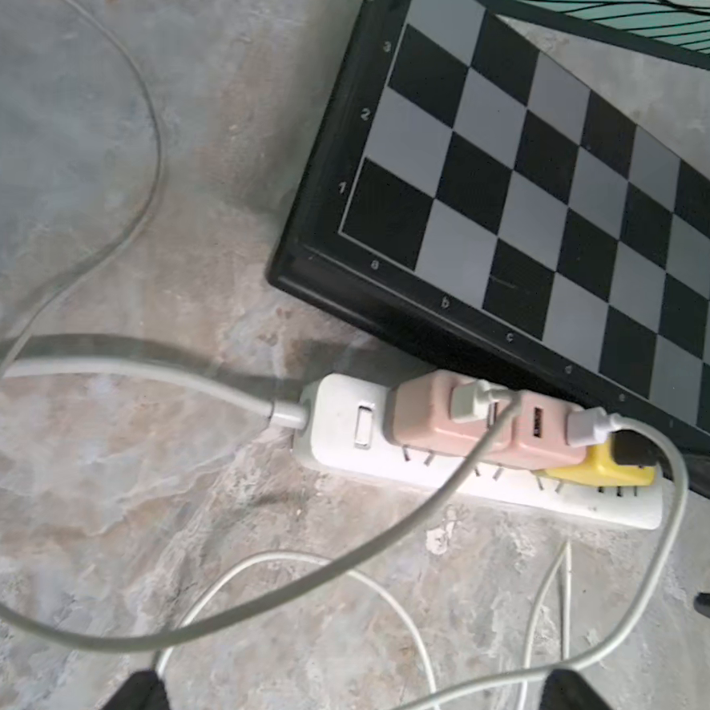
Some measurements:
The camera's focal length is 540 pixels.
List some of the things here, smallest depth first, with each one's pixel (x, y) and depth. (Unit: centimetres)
- pink plug adapter: [421, 419]; 22.9 cm
- pink plug adapter: [538, 441]; 23.5 cm
- white power strip: [344, 433]; 24.4 cm
- yellow plug: [599, 468]; 25.2 cm

